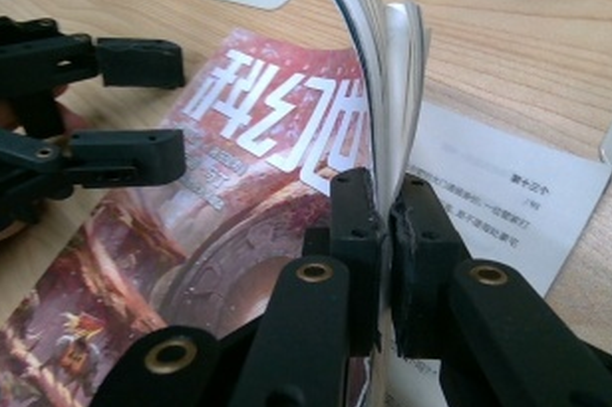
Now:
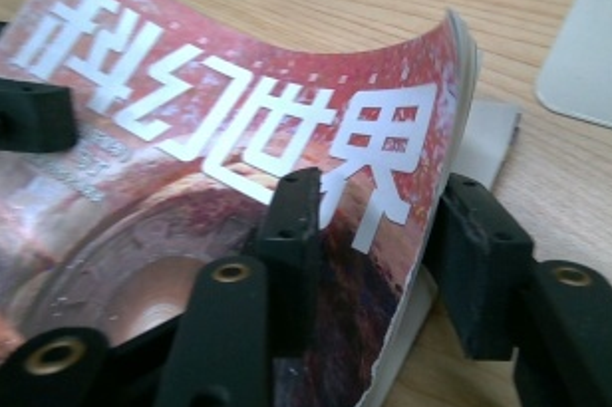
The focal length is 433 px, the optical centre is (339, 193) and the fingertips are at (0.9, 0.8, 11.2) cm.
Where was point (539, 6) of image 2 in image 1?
[606, 71]
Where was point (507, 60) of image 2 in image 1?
[575, 123]
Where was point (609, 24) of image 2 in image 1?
out of view
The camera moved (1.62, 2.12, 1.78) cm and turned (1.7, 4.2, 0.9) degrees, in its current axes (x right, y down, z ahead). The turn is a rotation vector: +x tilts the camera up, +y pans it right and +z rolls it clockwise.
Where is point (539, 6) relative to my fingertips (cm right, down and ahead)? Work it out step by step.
Match in image 1: (606, 71)
Lens distortion: small
With the camera's turn undone = (606, 71) rotated by (-1.7, -4.2, -0.9) degrees = (560, 86)
Disparity in y = 86 - 6 = 80 px
Pixels from centre = 86 - 193 = -107 px
Depth = (focal length * move down - pixels from centre * move ahead) / disparity = (433 * 2.12 - (-107) * 1.78) / 80 = (917.96 - (-190.46)) / 80 = 1108.42 / 80 = 13.9 cm
Right of the camera = (x - centre x) * depth / focal length = (539 - 339) * 13.9 / 433 = 6.4 cm
Down from the camera = (y - centre y) * depth / focal length = (6 - 193) * 13.9 / 433 = -6.0 cm
From the fingertips = (right, down, depth) - fingertips = (6.4, -6.0, 13.9) - (0.9, 0.8, 11.2) = (5.5, -6.8, 2.7) cm
Would the fingertips close on that exact spot? no
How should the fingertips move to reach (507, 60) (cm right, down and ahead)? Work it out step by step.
Match in image 1: (575, 123)
Lens distortion: small
With the camera's turn undone = (575, 123) rotated by (-1.7, -4.2, -0.9) degrees = (533, 135)
Disparity in y = 135 - 60 = 75 px
Pixels from centre = 135 - 193 = -58 px
Depth = (focal length * move down - pixels from centre * move ahead) / disparity = (433 * 2.12 - (-58) * 1.78) / 75 = (917.96 - (-103.24)) / 75 = 1021.2 / 75 = 13.6 cm
Right of the camera = (x - centre x) * depth / focal length = (507 - 339) * 13.6 / 433 = 5.3 cm
Down from the camera = (y - centre y) * depth / focal length = (60 - 193) * 13.6 / 433 = -4.2 cm
From the fingertips = (right, down, depth) - fingertips = (5.3, -4.2, 13.6) - (0.9, 0.8, 11.2) = (4.4, -5.0, 2.4) cm
Would the fingertips close on that exact spot? no
